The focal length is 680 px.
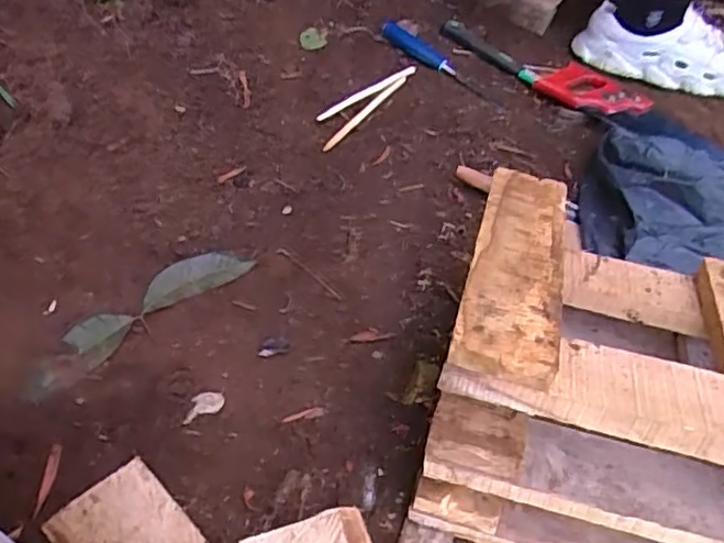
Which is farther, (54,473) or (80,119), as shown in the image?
(80,119)

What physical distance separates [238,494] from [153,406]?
104 mm

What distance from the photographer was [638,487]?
1.442 ft

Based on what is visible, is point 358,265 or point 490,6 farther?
point 490,6

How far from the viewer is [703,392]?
40.3 centimetres

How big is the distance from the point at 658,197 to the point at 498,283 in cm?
37.4

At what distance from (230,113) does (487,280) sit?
48.7cm

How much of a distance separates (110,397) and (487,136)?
0.551m

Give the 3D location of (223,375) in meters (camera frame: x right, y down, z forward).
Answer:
(-0.120, 0.090, 0.587)

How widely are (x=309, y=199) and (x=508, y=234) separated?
0.318 meters

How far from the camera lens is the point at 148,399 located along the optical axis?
1.826 ft

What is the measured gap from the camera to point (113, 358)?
22.83 inches

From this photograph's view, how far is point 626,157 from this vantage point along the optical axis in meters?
0.736

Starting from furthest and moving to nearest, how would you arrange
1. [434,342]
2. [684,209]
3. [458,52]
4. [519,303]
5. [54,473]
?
[458,52] > [684,209] > [434,342] > [54,473] > [519,303]

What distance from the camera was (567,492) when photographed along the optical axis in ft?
1.428

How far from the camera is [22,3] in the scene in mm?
724

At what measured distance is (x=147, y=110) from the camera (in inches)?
28.98

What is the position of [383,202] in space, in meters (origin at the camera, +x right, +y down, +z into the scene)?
(0.025, -0.078, 0.768)

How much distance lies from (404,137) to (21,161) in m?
0.435

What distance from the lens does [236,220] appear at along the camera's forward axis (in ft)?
2.327

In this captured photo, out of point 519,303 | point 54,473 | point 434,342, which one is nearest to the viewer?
point 519,303

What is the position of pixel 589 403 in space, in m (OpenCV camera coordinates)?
(0.131, 0.076, 0.391)

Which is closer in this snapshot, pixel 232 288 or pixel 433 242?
pixel 232 288
